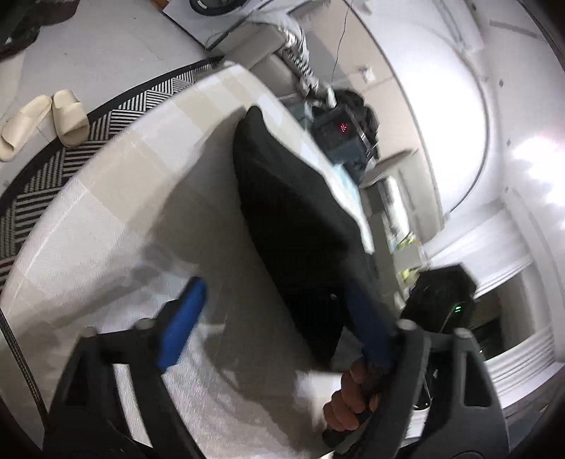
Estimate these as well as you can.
Which has the lower depth value, the spot at column 138, row 247 or the spot at column 259, row 272? The spot at column 138, row 247
What is the depth value of the spot at column 188, row 298? No need to be exact. 9 cm
Identify whichever of the spot at column 101, row 137 and the spot at column 397, row 96 lies farther from the camera. The spot at column 397, row 96
What's the camera depth reading for the spot at column 275, row 52? No need to be exact. 130 cm
What's the depth of the spot at column 123, row 218 in this frame? No need to be exact. 13 cm
how far between the spot at column 275, row 52 and the spot at column 101, row 137
No need to be exact. 140 cm
I want to know how far the spot at column 259, row 272 is from the spot at column 188, row 298. No need to be exact. 15 cm
